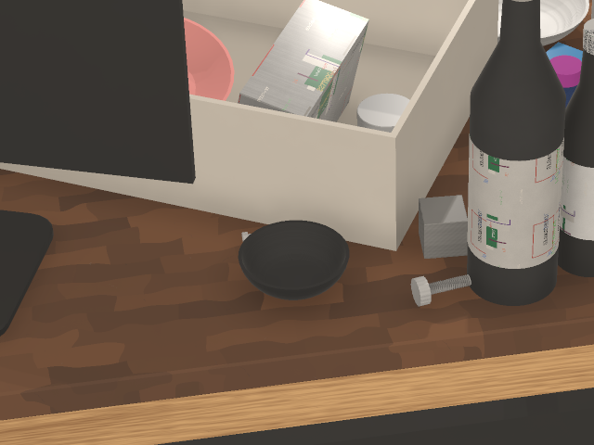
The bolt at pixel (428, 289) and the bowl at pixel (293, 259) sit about 13 centimetres from each other.
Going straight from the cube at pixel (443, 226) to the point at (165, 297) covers 24 centimetres.
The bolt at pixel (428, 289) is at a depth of 185 centimetres.
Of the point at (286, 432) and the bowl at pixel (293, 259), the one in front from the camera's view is the point at (286, 432).
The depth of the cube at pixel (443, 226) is 189 centimetres.
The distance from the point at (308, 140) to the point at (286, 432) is 43 centimetres.
